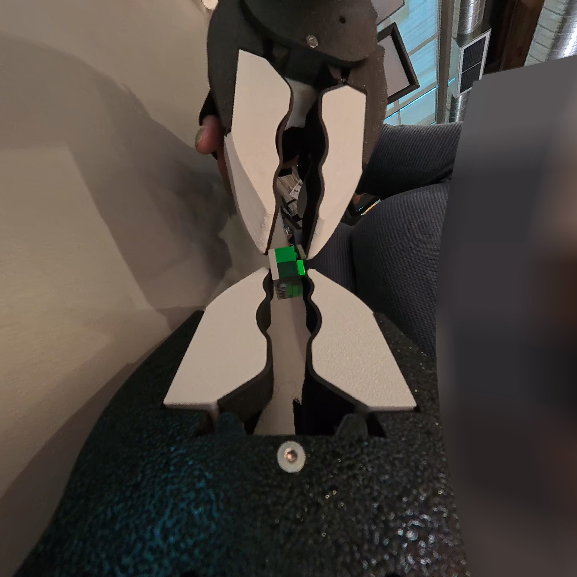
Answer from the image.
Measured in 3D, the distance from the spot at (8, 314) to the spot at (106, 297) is 2.8 centimeters.
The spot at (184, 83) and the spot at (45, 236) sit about 24.5 centimeters from each other.
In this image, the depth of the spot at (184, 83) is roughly 24.4 centimeters.
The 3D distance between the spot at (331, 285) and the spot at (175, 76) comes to 26.6 centimeters.
